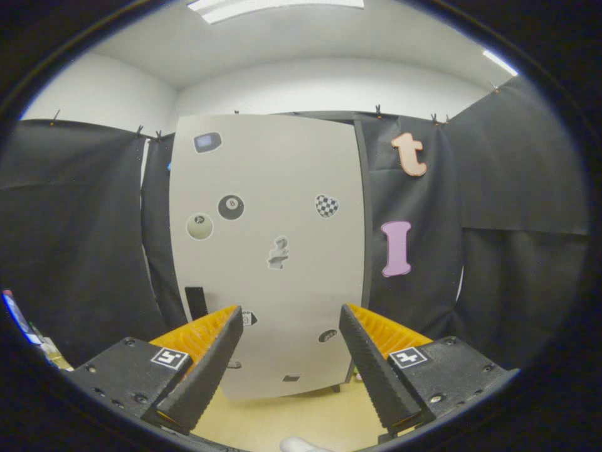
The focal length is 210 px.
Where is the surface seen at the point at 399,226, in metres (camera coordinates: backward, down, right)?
(-0.952, 0.001, 0.494)

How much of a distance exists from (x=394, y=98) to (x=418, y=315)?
5.067ft

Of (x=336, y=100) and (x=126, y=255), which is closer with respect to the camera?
(x=126, y=255)

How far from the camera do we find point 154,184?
977 millimetres

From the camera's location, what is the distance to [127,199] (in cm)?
85.9

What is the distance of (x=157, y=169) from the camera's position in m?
0.990

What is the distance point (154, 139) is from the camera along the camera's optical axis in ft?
3.371

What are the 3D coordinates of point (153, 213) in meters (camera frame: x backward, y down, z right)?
(-0.959, -0.091, -0.836)

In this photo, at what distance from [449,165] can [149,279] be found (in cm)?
192.1

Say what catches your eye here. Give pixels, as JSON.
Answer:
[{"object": "tall cabinet", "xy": [268, 252]}]

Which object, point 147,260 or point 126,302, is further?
point 147,260

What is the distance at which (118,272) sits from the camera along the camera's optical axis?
29.63 inches

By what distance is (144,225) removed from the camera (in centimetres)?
95.1

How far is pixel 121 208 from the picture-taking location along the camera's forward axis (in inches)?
32.44

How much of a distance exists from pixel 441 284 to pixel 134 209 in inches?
71.79

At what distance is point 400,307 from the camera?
94.5 centimetres

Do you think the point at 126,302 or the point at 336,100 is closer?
the point at 126,302

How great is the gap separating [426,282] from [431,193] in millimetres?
553
